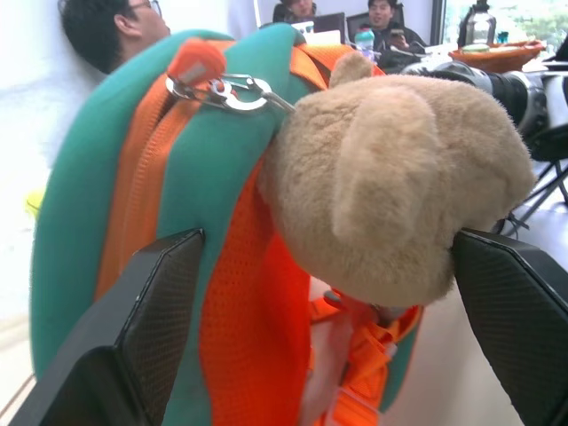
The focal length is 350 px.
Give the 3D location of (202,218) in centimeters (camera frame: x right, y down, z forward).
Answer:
(-2.3, 0.1, 9.8)

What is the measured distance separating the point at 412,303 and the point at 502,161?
4.6 centimetres

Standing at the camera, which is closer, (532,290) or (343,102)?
(532,290)

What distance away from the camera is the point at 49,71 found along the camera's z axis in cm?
78.9

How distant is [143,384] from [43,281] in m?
0.070

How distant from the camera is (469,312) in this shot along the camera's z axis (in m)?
0.088

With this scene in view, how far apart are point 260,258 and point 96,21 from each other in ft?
3.030

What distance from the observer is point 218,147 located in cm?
9.9

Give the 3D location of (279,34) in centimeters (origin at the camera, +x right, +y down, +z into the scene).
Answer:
(-0.2, -6.8, 13.0)

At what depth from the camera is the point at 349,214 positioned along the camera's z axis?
0.083 m

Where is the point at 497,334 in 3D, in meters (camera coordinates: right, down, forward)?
(0.048, 0.027, 0.078)

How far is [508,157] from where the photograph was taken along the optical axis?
94mm

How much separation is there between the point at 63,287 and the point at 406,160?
108 millimetres

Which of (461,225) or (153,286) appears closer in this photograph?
(153,286)

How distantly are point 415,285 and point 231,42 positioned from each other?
11.4 cm

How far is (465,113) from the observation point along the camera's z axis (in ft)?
0.306

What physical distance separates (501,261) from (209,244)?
0.235ft

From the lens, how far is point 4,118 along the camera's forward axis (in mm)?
705

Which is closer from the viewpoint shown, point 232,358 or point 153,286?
point 153,286

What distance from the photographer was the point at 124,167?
106 millimetres

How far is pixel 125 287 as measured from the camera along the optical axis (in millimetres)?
66
